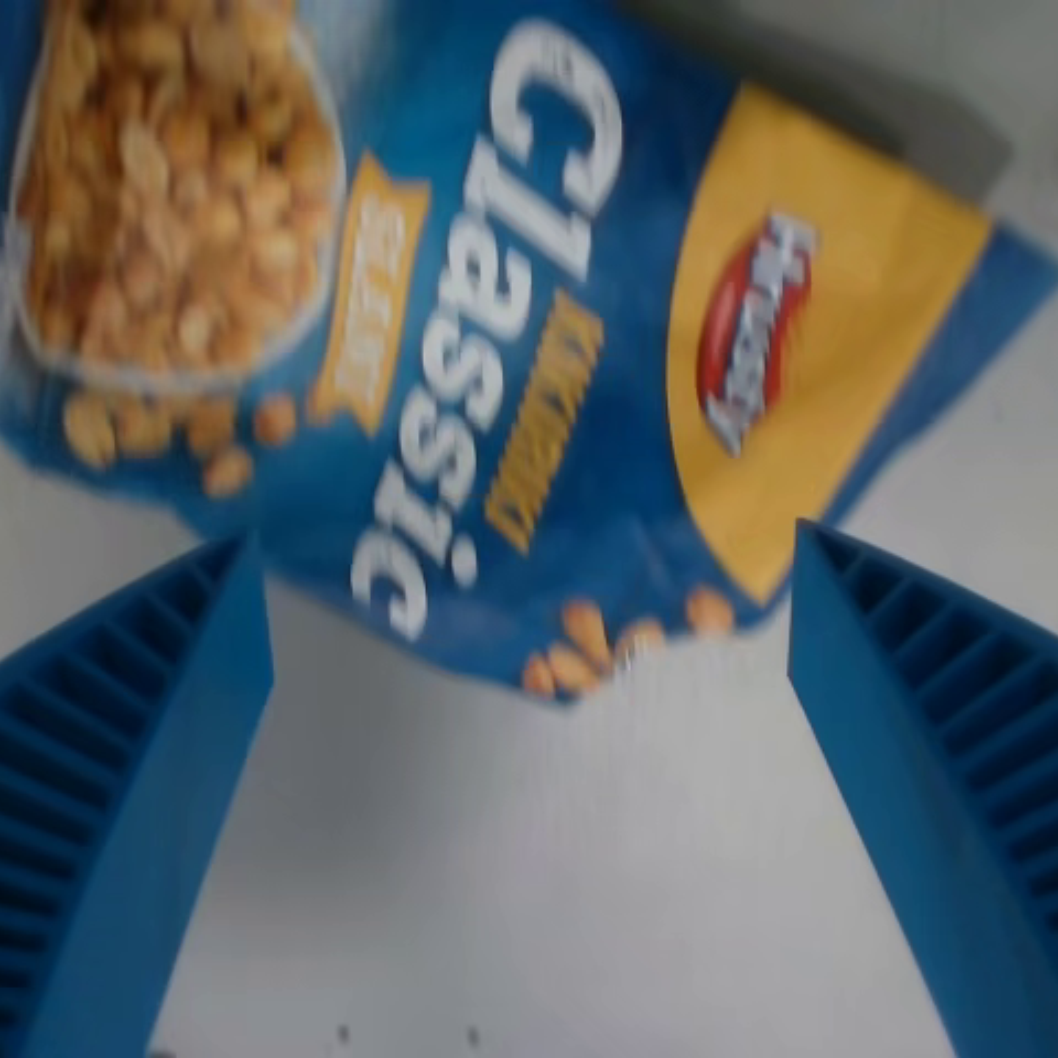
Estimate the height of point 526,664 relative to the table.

About 2.6cm.

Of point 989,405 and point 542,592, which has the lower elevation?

Point 989,405.

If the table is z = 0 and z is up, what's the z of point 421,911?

About 0.0cm.

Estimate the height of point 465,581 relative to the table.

About 2.2cm.

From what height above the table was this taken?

About 29.0cm.

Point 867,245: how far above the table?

About 3.0cm.

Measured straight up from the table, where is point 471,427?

About 1.6cm.

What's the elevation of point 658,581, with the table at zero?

About 3.2cm.

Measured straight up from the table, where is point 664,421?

About 2.6cm.

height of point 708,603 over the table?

About 3.4cm.

